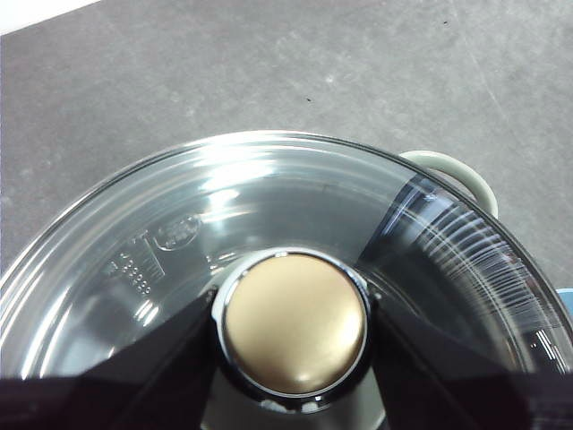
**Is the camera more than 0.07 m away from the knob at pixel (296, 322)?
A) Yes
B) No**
A) Yes

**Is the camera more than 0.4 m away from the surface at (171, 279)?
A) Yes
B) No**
B) No

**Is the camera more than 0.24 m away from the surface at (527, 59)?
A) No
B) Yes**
B) Yes

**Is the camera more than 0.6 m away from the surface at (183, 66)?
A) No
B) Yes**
A) No

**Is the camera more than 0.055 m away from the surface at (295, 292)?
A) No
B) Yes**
B) Yes

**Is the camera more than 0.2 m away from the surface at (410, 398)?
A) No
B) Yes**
A) No

